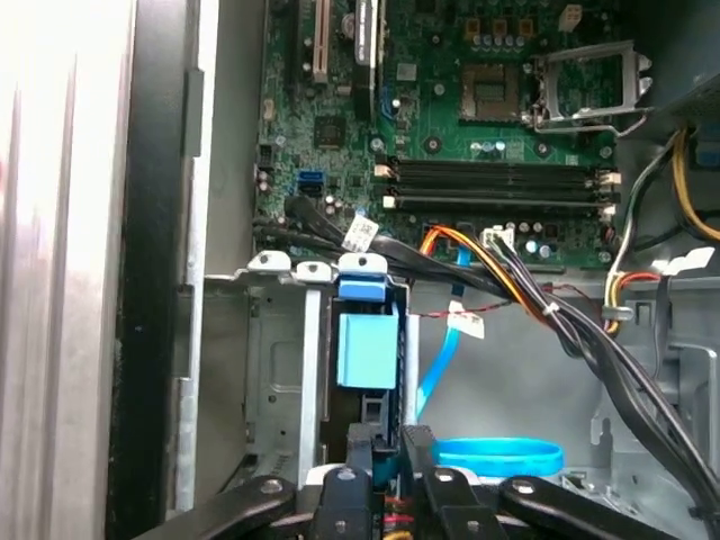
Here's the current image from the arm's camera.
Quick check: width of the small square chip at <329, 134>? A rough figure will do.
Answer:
Looks like 0.02 m.
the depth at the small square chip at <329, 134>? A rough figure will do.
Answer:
Around 0.31 m.
